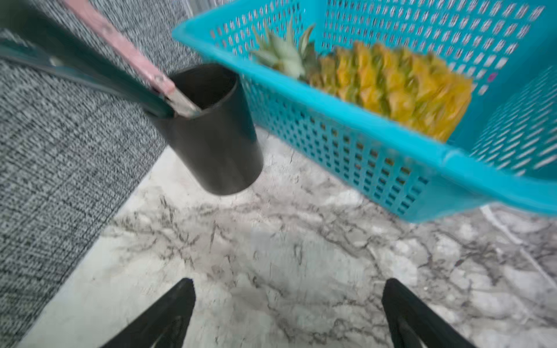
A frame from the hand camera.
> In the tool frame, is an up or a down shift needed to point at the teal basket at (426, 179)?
up
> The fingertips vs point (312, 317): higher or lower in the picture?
higher
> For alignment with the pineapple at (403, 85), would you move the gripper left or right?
right
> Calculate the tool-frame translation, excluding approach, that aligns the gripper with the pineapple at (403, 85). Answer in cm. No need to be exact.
8 right; 8 up
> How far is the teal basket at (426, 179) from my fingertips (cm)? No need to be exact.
10
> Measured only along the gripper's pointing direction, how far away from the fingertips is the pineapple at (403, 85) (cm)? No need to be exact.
8
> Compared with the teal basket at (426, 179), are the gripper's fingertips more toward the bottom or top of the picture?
bottom
